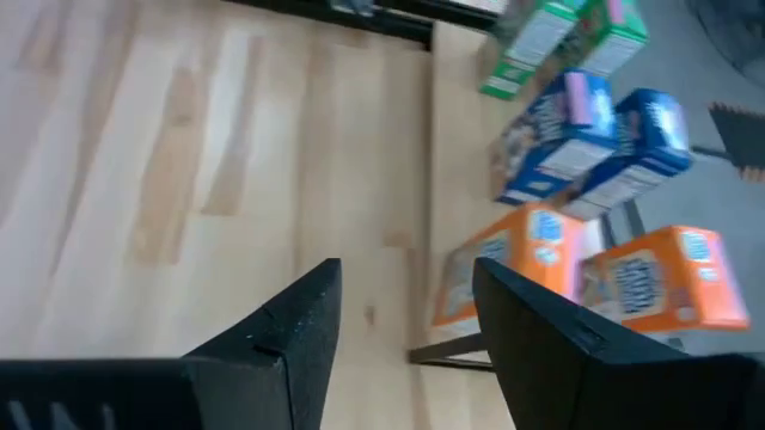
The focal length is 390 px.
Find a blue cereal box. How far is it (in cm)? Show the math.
Position in the image: (556, 141)
Edge pixels: (498, 201), (609, 91)
Size in pixels = √((609 − 498)² + (201 − 91)²) = 156 px
True size ≈ 13.4 cm
Depth = focal length × true size / size in pixels = 390 × 13.4 / 156 = 33.5 cm
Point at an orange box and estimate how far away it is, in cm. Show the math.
Position in the image: (660, 286)
Edge pixels: (660, 230), (664, 331)
Size in pixels = √((664 − 660)² + (331 − 230)²) = 101 px
True size ≈ 7.3 cm
Depth = focal length × true size / size in pixels = 390 × 7.3 / 101 = 28.2 cm
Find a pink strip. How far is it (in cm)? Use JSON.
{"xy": [577, 88], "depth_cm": 31.1}
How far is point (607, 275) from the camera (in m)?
0.330
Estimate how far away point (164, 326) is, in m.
0.312
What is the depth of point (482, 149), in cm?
42.3
